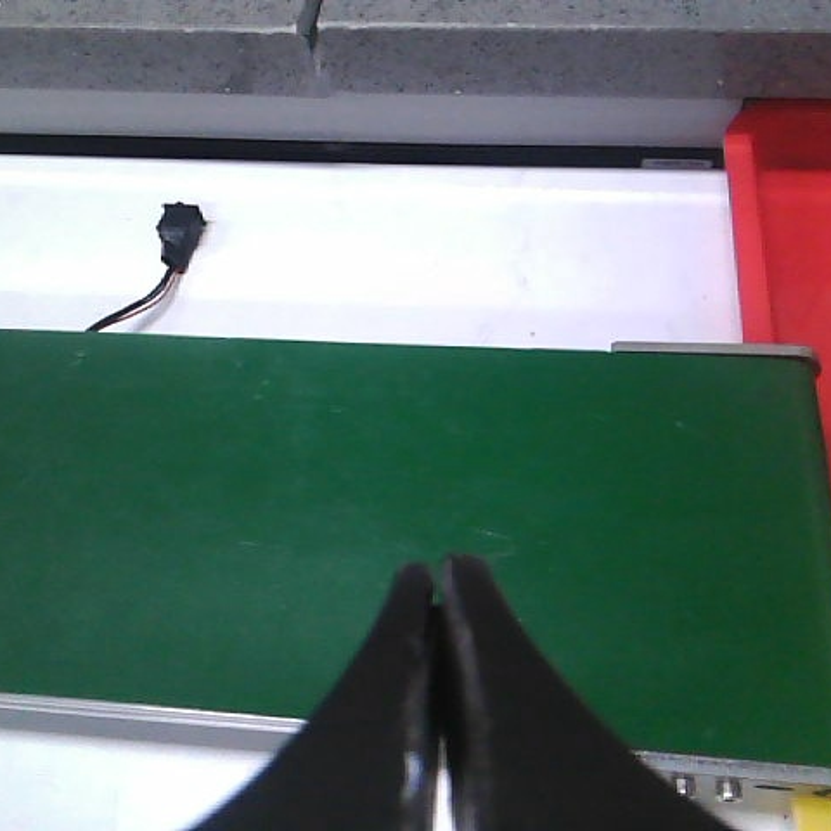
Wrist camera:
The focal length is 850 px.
teleop here, will the small black connector at pixel (182, 224) fit between the pads at 2 inches open?
yep
The small black connector at pixel (182, 224) from the smooth green conveyor belt at pixel (132, 518), distance? No need to be exact.
Just about 8 inches.
Estimate the distance between the camera and the smooth green conveyor belt at pixel (132, 518). No need to be exact.
I'd say 12 inches.
Camera distance of the small black connector at pixel (182, 224)? No need to be exact.
The depth is 18 inches.
